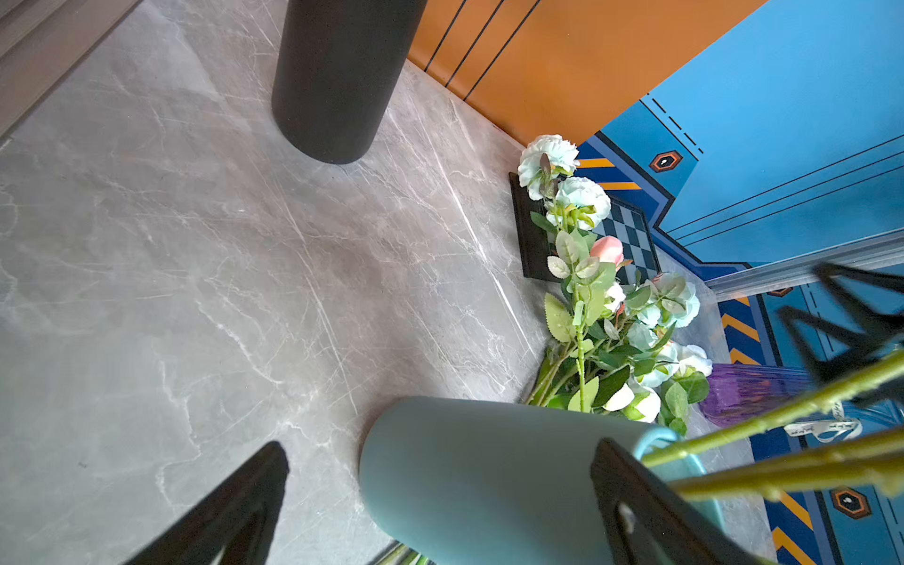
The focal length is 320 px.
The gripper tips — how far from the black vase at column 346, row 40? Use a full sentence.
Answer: The distance from the fingertips to the black vase is 25.0cm.
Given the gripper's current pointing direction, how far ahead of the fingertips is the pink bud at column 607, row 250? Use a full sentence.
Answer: The forward distance from the fingertips along the gripper's pointing direction to the pink bud at column 607, row 250 is 31.6cm.
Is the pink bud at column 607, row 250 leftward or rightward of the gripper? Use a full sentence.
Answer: With respect to the fingers, the pink bud at column 607, row 250 is located on the right.
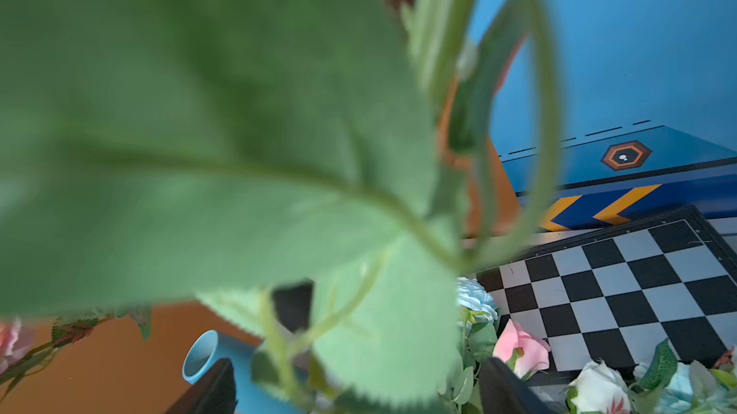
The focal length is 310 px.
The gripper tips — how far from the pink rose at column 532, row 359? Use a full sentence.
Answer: The distance from the fingertips to the pink rose at column 532, row 359 is 33.1cm.
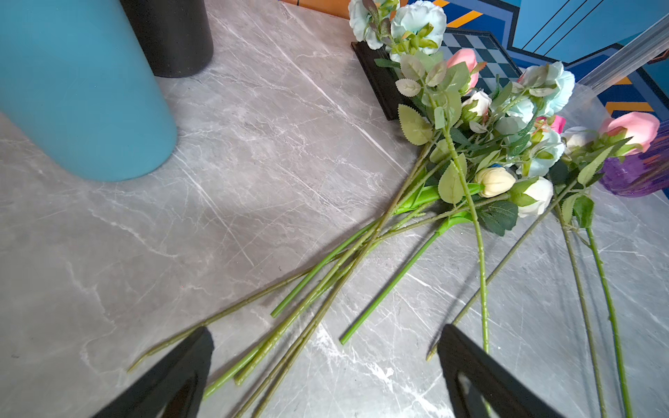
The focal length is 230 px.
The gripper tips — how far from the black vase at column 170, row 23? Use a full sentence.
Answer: The distance from the fingertips to the black vase at column 170, row 23 is 30.2cm.
